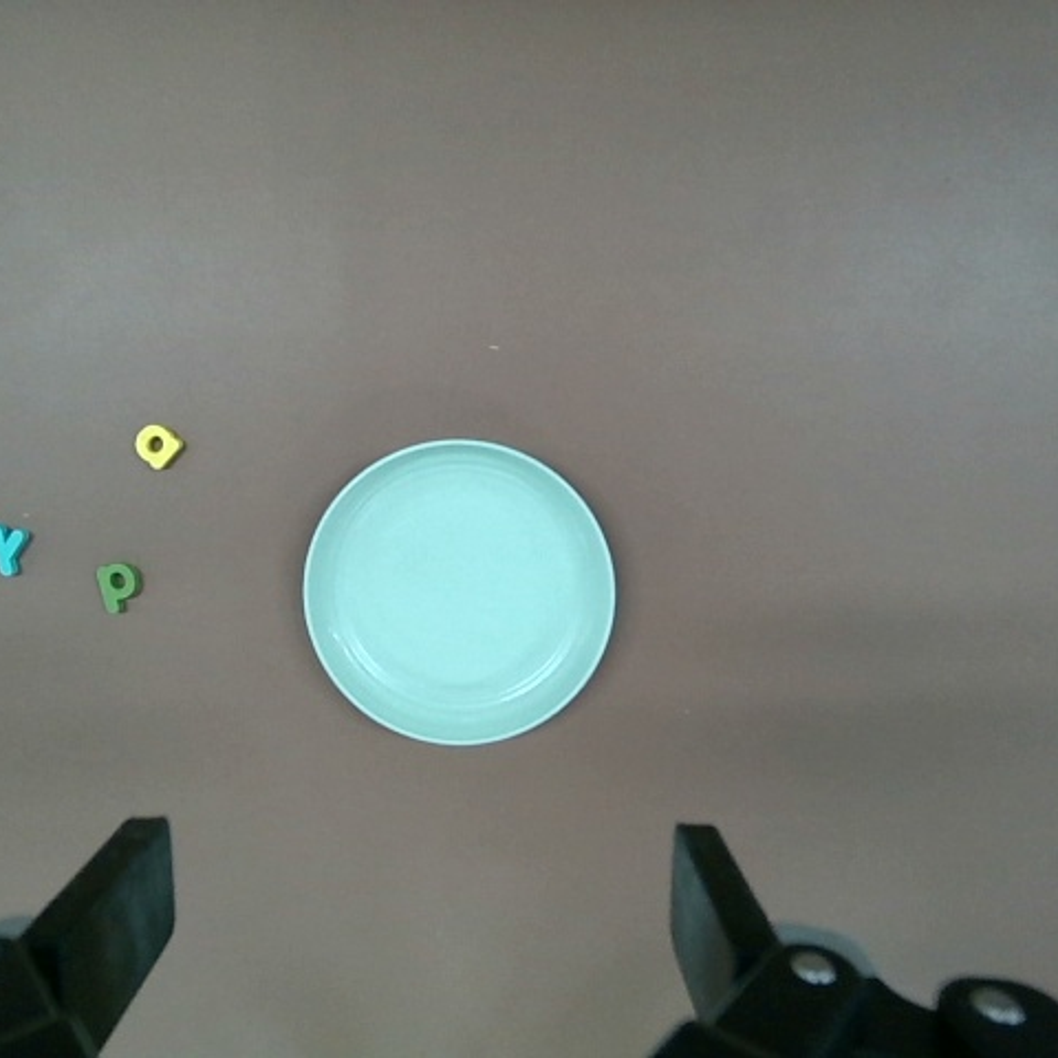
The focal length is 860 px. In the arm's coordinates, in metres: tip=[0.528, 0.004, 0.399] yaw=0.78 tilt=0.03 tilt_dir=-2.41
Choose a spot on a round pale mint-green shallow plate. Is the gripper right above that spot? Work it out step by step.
Round pale mint-green shallow plate: at (459, 571)
Where the gripper would land: (481, 553)
Error right in the image ≈ -0.015 m
Error up in the image ≈ -0.012 m
Image right, in the arm's axes = (cos(yaw), sin(yaw)) = (cos(0.78), sin(0.78)) = (0.711, 0.703)
Image up, in the arm's axes = (-sin(yaw), cos(yaw)) = (-0.703, 0.711)
Move = error right * image right + error up * image up = -0.015 * (0.711, 0.703) + (-0.012) * (-0.703, 0.711) = (-0.002, -0.019) m
Goal = tip + move = (0.528, 0.004) + (-0.002, -0.019) = (0.526, -0.015) m
Length of the move = sqrt((-0.002)^2 + (-0.019)^2) = 0.019 m
Lined up (within 0.02 m)? 0.019 < 0.02, so yes
